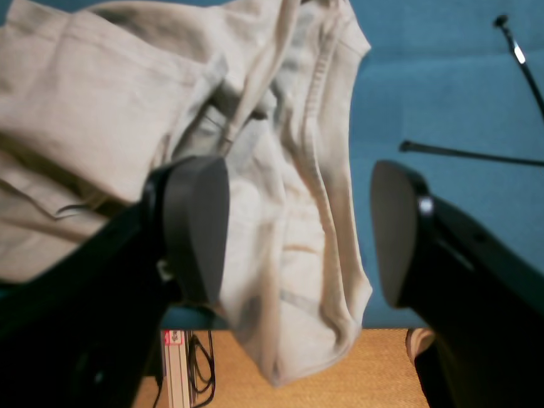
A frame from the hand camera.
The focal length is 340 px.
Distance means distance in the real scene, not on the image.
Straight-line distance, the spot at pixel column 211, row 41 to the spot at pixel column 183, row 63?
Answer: 2.0cm
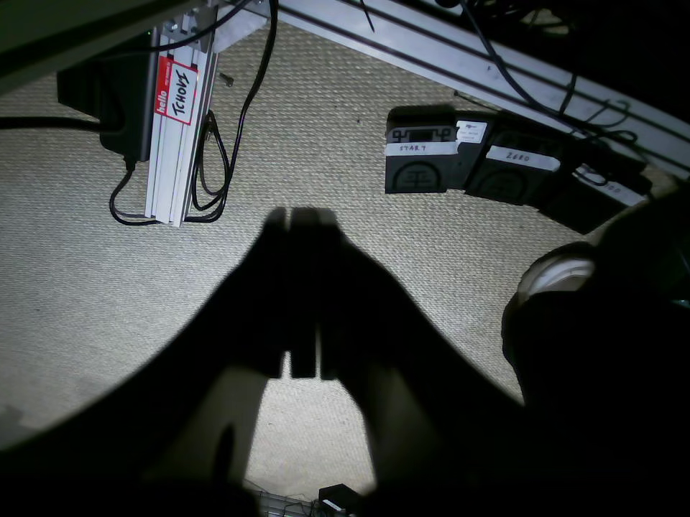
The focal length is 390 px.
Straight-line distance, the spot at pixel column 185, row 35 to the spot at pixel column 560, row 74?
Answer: 43.4cm
